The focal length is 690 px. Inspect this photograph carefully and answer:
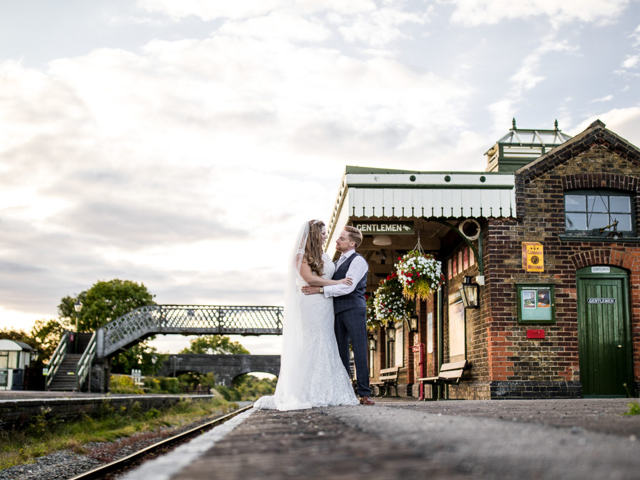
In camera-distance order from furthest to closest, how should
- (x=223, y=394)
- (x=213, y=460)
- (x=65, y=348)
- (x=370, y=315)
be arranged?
1. (x=223, y=394)
2. (x=65, y=348)
3. (x=370, y=315)
4. (x=213, y=460)

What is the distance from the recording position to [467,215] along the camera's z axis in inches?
496

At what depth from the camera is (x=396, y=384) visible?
20.5 metres

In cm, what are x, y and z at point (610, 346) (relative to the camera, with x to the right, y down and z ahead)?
(534, 196, 1257)

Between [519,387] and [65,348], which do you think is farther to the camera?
[65,348]

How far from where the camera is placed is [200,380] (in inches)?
2270

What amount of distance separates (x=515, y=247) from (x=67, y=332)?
32.3 m

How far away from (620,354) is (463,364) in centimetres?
284

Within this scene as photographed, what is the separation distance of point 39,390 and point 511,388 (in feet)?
104

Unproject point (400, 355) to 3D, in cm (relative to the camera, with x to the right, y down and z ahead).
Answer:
(245, 353, 2092)

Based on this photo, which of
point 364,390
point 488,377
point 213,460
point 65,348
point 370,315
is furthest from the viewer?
point 65,348

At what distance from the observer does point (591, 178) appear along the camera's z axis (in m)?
12.9

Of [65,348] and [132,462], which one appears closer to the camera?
[132,462]

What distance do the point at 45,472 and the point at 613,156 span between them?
11176mm

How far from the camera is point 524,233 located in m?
12.7

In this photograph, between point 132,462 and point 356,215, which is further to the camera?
point 356,215

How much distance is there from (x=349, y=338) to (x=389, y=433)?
473 cm

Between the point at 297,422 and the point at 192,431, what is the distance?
454 inches

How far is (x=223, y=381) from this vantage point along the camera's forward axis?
196 ft

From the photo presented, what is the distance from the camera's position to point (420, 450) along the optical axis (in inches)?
86.8

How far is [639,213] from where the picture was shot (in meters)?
12.9

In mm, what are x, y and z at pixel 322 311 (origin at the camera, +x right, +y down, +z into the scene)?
(26, 754, 7218)

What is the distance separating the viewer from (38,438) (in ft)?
42.8
